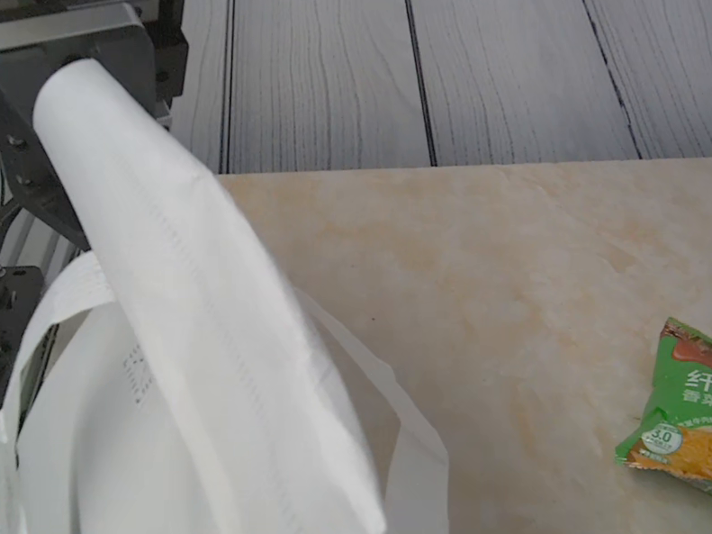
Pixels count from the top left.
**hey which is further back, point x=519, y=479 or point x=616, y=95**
point x=616, y=95

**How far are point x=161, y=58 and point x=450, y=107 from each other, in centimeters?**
48.3

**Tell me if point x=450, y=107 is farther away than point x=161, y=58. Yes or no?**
yes

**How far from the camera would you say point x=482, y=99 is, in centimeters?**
67.4

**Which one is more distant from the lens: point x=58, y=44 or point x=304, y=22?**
point x=304, y=22

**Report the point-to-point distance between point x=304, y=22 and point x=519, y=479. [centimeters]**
44.5

